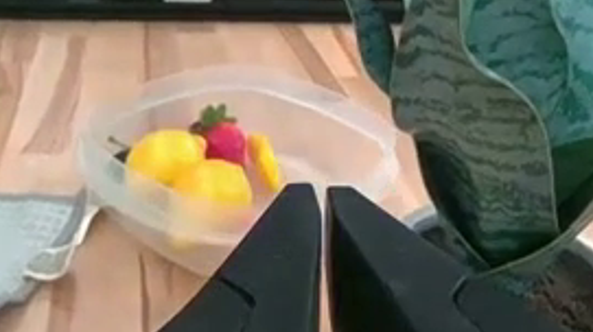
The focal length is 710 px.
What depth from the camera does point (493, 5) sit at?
231 millimetres

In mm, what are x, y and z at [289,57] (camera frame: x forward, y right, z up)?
(669, -7, 103)

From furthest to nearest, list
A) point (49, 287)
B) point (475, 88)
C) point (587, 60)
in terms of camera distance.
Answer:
point (49, 287) > point (587, 60) > point (475, 88)

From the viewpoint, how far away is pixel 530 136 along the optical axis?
21.0 centimetres

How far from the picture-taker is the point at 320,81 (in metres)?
0.626

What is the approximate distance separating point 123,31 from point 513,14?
1.714ft

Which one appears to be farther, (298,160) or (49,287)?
(298,160)

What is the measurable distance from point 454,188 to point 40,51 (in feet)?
1.601

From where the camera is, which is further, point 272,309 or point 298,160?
point 298,160

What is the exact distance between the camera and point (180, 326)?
0.066 meters

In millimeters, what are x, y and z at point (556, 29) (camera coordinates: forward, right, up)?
(234, 86, 45)

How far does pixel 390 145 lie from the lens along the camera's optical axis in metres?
0.460

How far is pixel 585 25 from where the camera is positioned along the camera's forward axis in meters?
0.278

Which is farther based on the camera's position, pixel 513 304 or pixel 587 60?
pixel 587 60

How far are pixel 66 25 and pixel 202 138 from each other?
0.337 metres

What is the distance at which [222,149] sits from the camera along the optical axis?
440 mm

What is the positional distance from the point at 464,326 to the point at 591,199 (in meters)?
0.188

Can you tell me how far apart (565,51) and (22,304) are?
0.879 feet

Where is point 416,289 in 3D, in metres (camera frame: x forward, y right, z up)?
(0.074, 0.012, -0.012)

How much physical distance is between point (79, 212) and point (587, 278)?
10.29 inches

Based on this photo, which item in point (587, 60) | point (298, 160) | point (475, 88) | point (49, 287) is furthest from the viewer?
point (298, 160)

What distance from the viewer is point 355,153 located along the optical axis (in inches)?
18.64

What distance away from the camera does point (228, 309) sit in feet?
0.227
